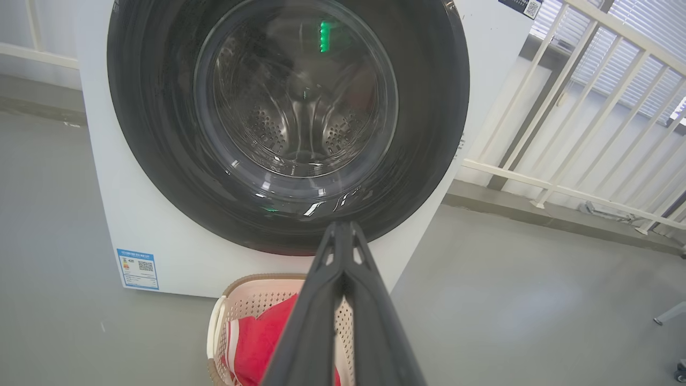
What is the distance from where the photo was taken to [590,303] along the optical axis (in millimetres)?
1068

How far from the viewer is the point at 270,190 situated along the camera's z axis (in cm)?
48.5

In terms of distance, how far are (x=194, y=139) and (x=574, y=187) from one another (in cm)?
226.7

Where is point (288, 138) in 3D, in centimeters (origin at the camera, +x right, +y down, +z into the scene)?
(-9.9, -12.4, 46.7)

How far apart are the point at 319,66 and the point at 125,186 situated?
38.0 cm

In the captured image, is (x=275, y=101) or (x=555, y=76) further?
(x=555, y=76)

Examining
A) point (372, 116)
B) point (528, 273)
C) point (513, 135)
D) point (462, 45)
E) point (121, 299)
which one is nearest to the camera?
point (462, 45)

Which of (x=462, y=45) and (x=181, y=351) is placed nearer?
(x=462, y=45)

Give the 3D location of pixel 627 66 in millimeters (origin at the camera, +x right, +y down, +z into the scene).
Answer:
(1535, -765, 1306)

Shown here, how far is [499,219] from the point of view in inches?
62.12

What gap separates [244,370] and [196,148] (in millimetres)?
370

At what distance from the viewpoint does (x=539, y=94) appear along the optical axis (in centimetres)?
148.5

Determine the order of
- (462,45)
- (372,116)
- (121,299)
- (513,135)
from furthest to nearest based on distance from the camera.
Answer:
(513,135)
(121,299)
(372,116)
(462,45)

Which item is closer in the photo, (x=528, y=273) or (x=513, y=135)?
(x=528, y=273)

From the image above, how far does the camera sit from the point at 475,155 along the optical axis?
1585mm

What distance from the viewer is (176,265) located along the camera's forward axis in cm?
53.4

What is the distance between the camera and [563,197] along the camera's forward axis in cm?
181.2

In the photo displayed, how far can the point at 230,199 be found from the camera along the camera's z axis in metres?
0.438

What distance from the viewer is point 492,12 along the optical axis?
0.353 metres

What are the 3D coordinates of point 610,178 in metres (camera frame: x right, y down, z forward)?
(1.824, -0.200, 1.710)

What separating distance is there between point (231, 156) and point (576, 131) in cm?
199.9

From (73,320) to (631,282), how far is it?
229.0 centimetres

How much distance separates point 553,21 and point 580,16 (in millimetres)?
142
